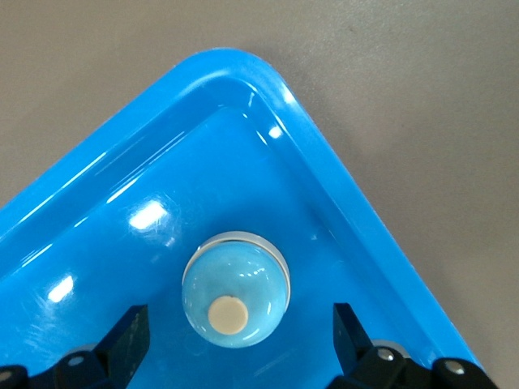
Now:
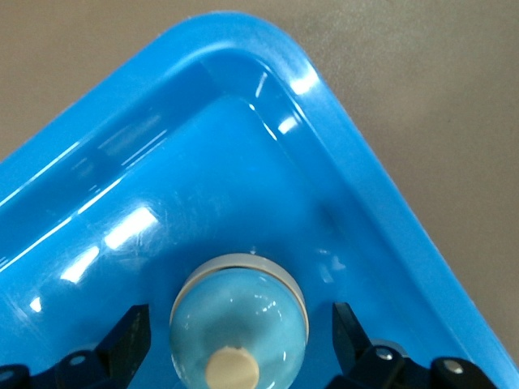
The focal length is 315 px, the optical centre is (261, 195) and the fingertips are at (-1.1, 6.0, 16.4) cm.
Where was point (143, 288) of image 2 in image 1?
[162, 258]
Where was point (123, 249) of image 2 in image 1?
[146, 227]
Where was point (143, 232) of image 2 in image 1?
[161, 215]
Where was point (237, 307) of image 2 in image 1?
[234, 269]
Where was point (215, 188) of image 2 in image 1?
[218, 180]
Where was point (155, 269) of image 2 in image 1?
[171, 243]
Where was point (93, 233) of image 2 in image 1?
[123, 215]
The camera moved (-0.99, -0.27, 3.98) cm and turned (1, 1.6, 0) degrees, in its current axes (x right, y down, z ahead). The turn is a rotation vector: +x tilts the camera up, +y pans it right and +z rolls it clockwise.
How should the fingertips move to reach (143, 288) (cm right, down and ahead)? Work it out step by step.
Match in image 1: (162, 258)
Lens distortion: small
Without the rotation = (162, 258) rotated by (-1, -1.6, 0) degrees = (152, 264)
Shift in y = 264 - 288 = -24 px
Pixels from centre = 264 - 195 = 69 px
Depth = (focal length × move down - pixels from centre × move ahead) / shift = (315 × (-0.27) - 69 × 3.98) / (-24) = (-85.05 - 274.62) / (-24) = -359.67 / (-24) = 15.0 cm
Right of the camera = (x - centre x) × depth / focal length = (143 - 261) × 15.0 / 315 = -5.6 cm
Down from the camera = (y - centre y) × depth / focal length = (288 - 195) × 15.0 / 315 = 4.4 cm
Offset = (right, down, depth) - fingertips = (-5.6, 4.4, 15.0) - (-1.1, 6.0, 16.4) = (-4.5, -1.6, -1.4) cm
Is that point where the fingertips would close? maybe
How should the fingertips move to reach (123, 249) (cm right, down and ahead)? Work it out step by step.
Match in image 1: (146, 227)
Lens distortion: small
Without the rotation = (146, 227) rotated by (-1, -1.6, 0) degrees = (136, 233)
Shift in y = 233 - 249 = -16 px
Pixels from centre = 233 - 195 = 38 px
Depth = (focal length × move down - pixels from centre × move ahead) / shift = (315 × (-0.27) - 38 × 3.98) / (-16) = (-85.05 - 151.24) / (-16) = -236.29 / (-16) = 14.8 cm
Right of the camera = (x - centre x) × depth / focal length = (123 - 261) × 14.8 / 315 = -6.5 cm
Down from the camera = (y - centre y) × depth / focal length = (249 - 195) × 14.8 / 315 = 2.5 cm
Offset = (right, down, depth) - fingertips = (-6.5, 2.5, 14.8) - (-1.1, 6.0, 16.4) = (-5.4, -3.5, -1.6) cm
Is that point where the fingertips would close? no
